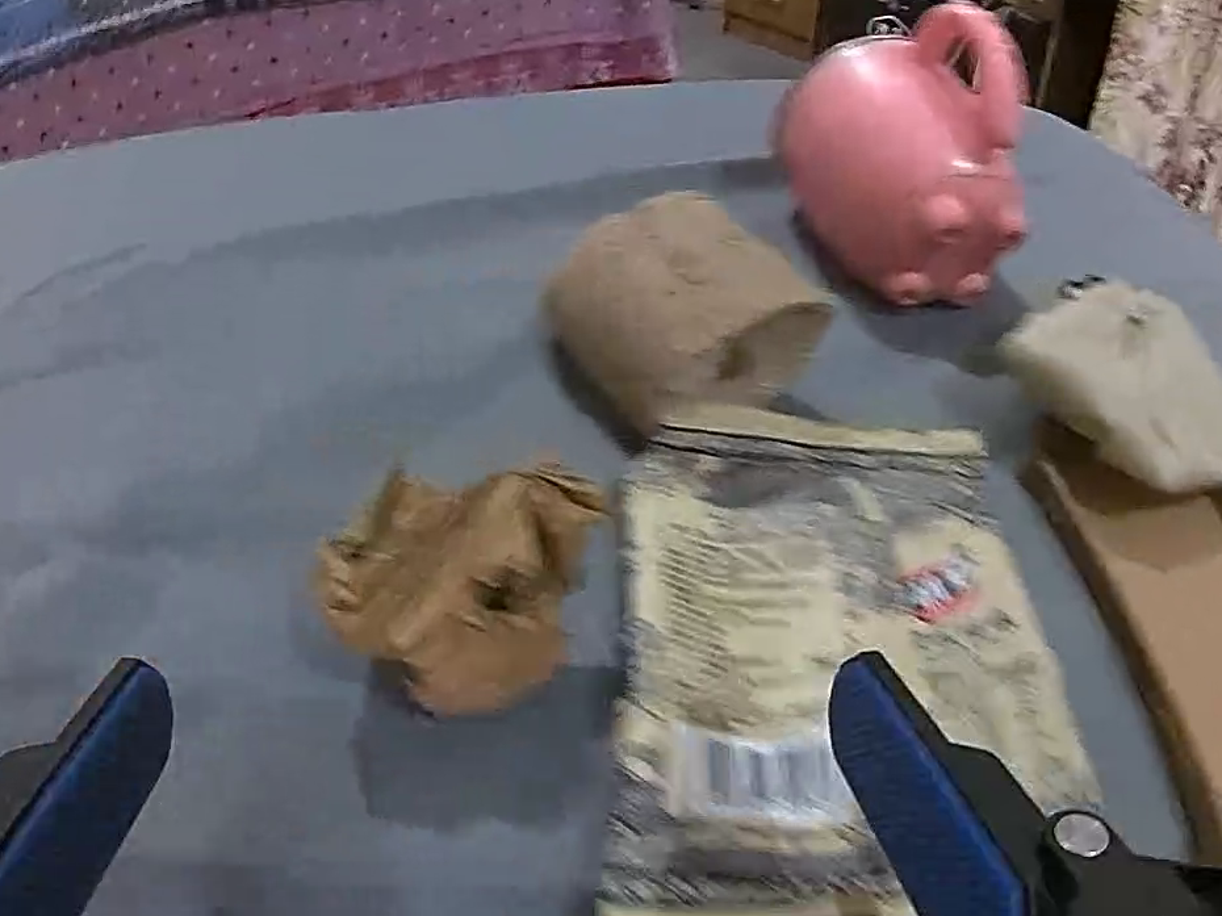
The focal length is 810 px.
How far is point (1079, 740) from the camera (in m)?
0.120
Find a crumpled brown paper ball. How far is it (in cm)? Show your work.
Location: (450, 590)
Endpoints: (317, 601), (576, 585)
Apparent span = sqrt((576 - 317)**2 + (601 - 585)**2) = 259 px
Real span ~ 4.5 cm
Depth = focal length * real span / apparent span = 810 * 4.5 / 259 = 14.1 cm
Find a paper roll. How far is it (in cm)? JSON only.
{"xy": [685, 317], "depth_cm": 18.4}
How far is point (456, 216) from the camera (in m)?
0.273
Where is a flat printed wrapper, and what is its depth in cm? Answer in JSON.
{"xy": [811, 656], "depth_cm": 14.8}
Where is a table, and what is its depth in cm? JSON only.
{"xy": [181, 339], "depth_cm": 23.2}
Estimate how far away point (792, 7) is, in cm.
201.8
